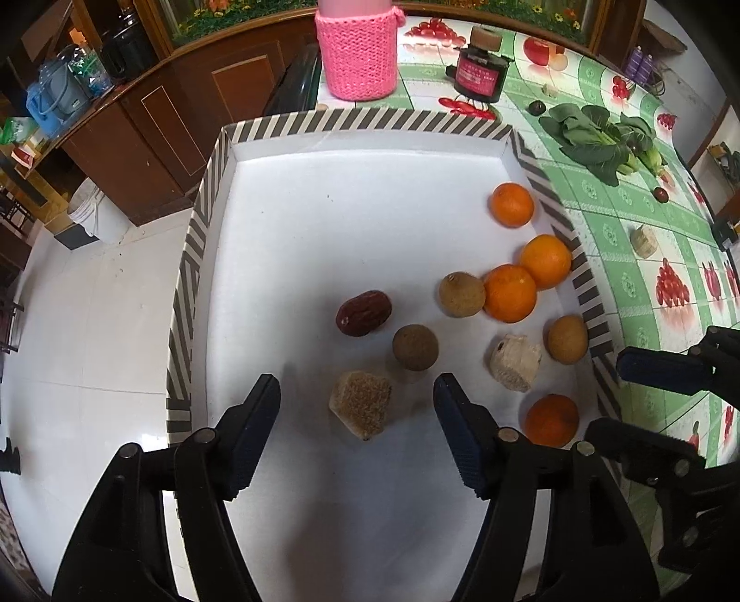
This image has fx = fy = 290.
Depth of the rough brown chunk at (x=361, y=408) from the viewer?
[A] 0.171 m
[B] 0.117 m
B
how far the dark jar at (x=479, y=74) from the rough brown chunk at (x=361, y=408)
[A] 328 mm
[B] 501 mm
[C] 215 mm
A
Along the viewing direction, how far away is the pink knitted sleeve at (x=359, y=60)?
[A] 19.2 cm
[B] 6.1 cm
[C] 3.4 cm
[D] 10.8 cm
A
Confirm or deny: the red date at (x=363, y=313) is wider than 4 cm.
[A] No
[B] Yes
A
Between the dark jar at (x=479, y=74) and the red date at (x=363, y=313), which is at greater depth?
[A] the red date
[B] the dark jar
B
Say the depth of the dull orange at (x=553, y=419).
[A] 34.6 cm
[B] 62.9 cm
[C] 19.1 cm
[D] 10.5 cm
D
